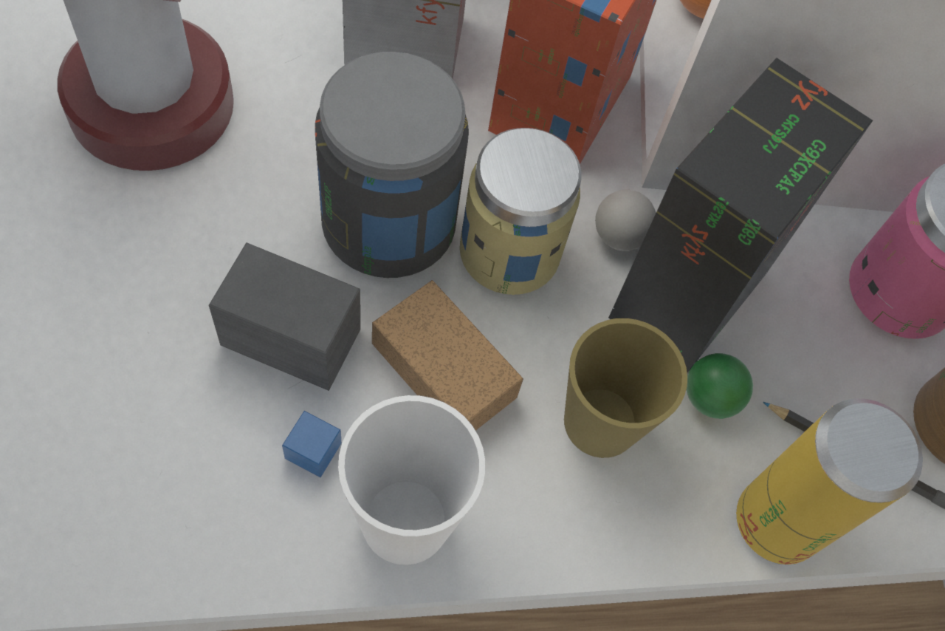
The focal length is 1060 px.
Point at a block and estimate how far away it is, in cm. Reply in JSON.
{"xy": [286, 315], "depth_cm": 60.3}
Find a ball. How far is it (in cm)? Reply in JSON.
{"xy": [624, 219], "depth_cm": 67.5}
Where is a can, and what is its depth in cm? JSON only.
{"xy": [830, 481], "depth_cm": 51.1}
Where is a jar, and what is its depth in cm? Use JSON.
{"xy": [520, 210], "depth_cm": 59.9}
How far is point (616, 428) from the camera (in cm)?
57.2
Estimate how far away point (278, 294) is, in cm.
60.9
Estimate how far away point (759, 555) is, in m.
0.618
